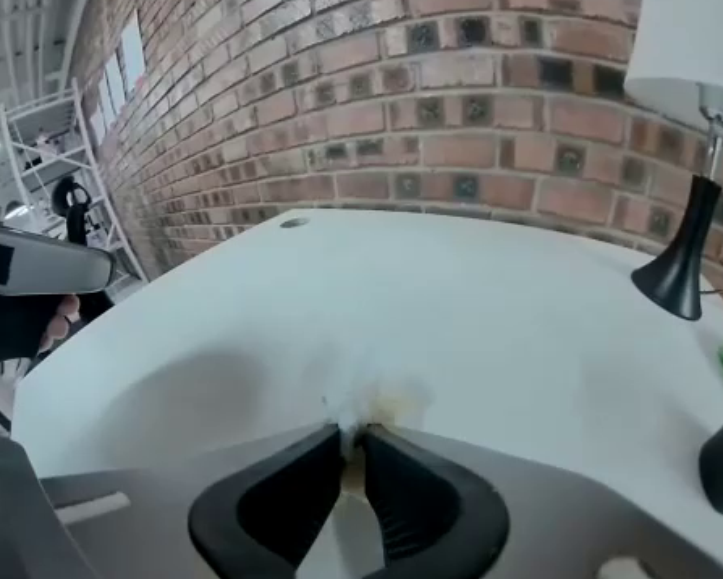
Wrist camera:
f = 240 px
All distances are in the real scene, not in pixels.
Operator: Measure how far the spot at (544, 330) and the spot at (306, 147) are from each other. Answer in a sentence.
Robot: The vector from the spot at (544, 330) to the spot at (306, 147) has a length of 50.2 cm.
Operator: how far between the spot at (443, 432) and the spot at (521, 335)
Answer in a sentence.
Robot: Measured in 3D, the distance from the spot at (443, 432) to the spot at (521, 335) is 9.7 cm.
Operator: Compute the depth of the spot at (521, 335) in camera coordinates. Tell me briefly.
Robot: The depth at the spot at (521, 335) is 15.7 cm.
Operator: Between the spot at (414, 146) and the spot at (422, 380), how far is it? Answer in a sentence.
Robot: The straight-line distance between the spot at (422, 380) and the spot at (414, 146) is 37.2 cm.
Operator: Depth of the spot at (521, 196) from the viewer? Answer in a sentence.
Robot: The z-distance from the camera to the spot at (521, 196) is 32.7 cm.
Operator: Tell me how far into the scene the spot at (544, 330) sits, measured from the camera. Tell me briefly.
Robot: The depth at the spot at (544, 330) is 15.7 cm.
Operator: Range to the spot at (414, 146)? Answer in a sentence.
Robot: The range from the camera to the spot at (414, 146) is 36.7 cm.
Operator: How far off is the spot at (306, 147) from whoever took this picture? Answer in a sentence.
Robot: Along the camera's viewing axis, the spot at (306, 147) is 45.7 cm out.
